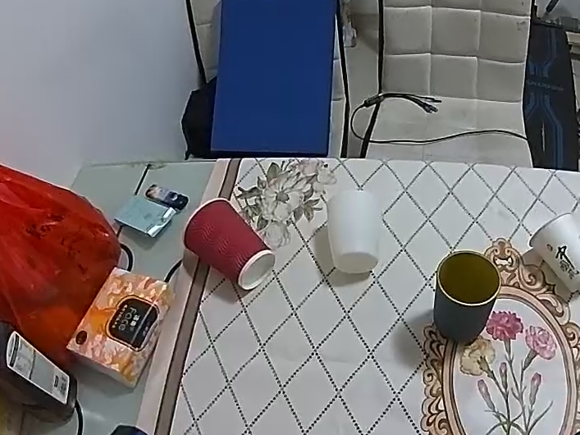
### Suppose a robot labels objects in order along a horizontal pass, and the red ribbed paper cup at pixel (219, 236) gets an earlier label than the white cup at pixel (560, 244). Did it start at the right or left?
left

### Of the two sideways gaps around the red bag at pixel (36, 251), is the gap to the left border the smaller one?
yes

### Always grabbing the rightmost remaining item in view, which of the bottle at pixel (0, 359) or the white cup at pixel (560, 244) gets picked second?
the bottle

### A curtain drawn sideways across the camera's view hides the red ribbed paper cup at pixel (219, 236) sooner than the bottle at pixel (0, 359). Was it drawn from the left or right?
right

